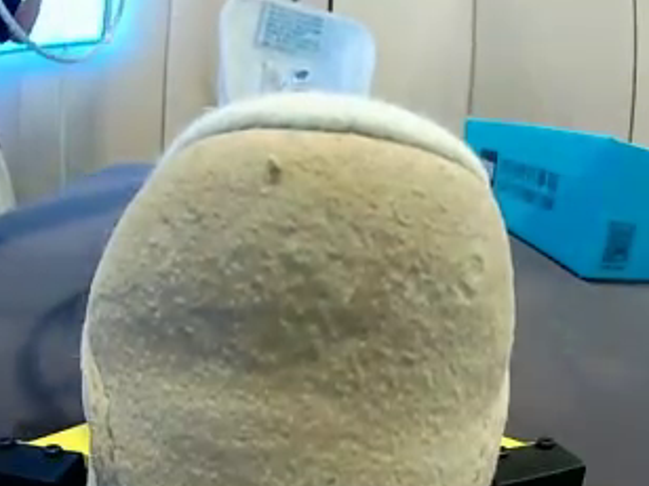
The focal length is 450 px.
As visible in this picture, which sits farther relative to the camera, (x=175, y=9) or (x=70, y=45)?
(x=175, y=9)

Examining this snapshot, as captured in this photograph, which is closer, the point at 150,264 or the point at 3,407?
the point at 150,264

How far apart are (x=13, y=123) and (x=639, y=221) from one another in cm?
227.3

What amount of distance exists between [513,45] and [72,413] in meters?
2.060

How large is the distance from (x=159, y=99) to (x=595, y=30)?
6.610 feet

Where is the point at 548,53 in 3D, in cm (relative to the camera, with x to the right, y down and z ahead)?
(101.3, -83.7, 166.6)

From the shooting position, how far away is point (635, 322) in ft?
0.973

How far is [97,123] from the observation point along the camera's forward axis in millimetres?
1787

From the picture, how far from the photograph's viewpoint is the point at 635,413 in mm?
183

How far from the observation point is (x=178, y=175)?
0.060 m

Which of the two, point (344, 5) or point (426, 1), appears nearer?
point (344, 5)

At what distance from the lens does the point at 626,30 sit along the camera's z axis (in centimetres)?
150.9

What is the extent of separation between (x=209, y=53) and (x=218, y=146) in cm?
190.8

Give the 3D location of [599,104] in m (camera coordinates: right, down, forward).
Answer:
(1.250, -0.624, 1.653)

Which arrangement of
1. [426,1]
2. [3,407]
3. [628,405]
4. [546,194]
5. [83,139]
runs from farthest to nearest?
[83,139], [426,1], [546,194], [628,405], [3,407]

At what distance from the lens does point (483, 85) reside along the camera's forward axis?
181.3 centimetres

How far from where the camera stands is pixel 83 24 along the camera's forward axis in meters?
1.561

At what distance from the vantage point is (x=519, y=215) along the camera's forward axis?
1.711ft

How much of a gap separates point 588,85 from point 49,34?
2.402 meters

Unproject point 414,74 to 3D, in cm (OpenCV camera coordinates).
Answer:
(37.5, -68.5, 169.7)

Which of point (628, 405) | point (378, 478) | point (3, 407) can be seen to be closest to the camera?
point (378, 478)

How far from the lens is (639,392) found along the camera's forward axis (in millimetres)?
202

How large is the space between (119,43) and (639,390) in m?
2.107
